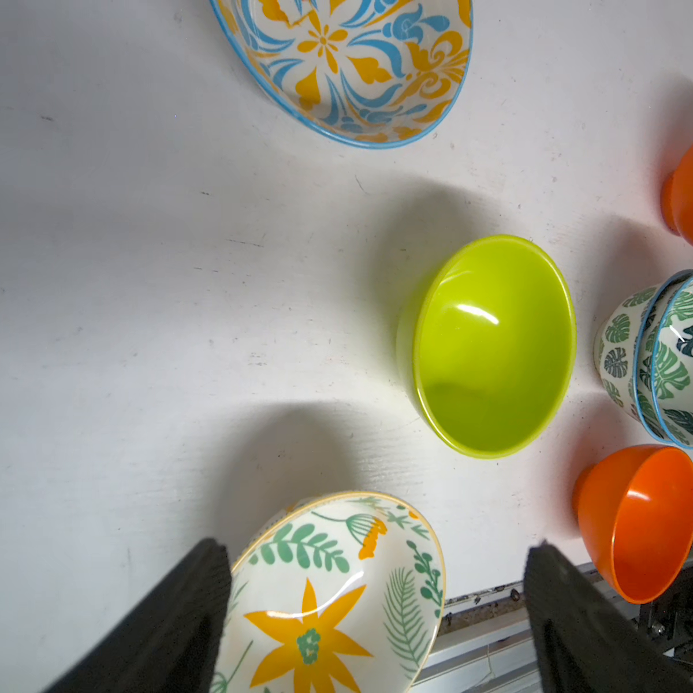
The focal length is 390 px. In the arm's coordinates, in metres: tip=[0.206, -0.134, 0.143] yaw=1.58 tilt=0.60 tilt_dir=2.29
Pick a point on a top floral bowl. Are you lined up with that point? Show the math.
Top floral bowl: at (362, 66)
Where the gripper would land if it went straight down: (268, 417)
Offset right in the image ≈ 0.052 m
Offset up in the image ≈ 0.180 m
Image right, in the arm's axes = (cos(yaw), sin(yaw)) = (cos(1.58), sin(1.58)) = (-0.009, 1.000)
Image up, in the arm's axes = (-sin(yaw), cos(yaw)) = (-1.000, -0.009)
Move = offset right × image right + offset up × image up = 0.052 × (-0.009, 1.000) + 0.180 × (-1.000, -0.009) = (-0.180, 0.050) m
Goal = tip + move = (0.206, -0.134) + (-0.180, 0.050) = (0.026, -0.084) m
Distance to move = √((-0.180)² + 0.050²) = 0.187 m
Lined up (within 0.02 m)? 0.187 ≥ 0.02, so no
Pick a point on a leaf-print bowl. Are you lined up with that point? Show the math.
Leaf-print bowl: at (339, 576)
Where the gripper would land if it went straight down: (268, 417)
Offset right in the image ≈ 0.038 m
Offset up in the image ≈ -0.095 m
Image right, in the arm's axes = (cos(yaw), sin(yaw)) = (cos(1.58), sin(1.58)) = (-0.009, 1.000)
Image up, in the arm's axes = (-sin(yaw), cos(yaw)) = (-1.000, -0.009)
Move = offset right × image right + offset up × image up = 0.038 × (-0.009, 1.000) + (-0.095) × (-1.000, -0.009) = (0.095, 0.039) m
Goal = tip + move = (0.206, -0.134) + (0.095, 0.039) = (0.301, -0.095) m
Distance to move = √(0.095² + 0.039²) = 0.103 m
Lined up (within 0.02 m)? 0.103 ≥ 0.02, so no
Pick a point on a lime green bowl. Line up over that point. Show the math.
Lime green bowl: at (493, 347)
Where the gripper would land if it went straight down: (268, 417)
Offset right in the image ≈ 0.138 m
Offset up in the image ≈ 0.032 m
Image right, in the arm's axes = (cos(yaw), sin(yaw)) = (cos(1.58), sin(1.58)) = (-0.009, 1.000)
Image up, in the arm's axes = (-sin(yaw), cos(yaw)) = (-1.000, -0.009)
Move = offset right × image right + offset up × image up = 0.138 × (-0.009, 1.000) + 0.032 × (-1.000, -0.009) = (-0.033, 0.138) m
Goal = tip + move = (0.206, -0.134) + (-0.033, 0.138) = (0.173, 0.004) m
Distance to move = √((-0.033)² + 0.138²) = 0.142 m
Lined up already (within 0.02 m)? 0.142 ≥ 0.02, so no
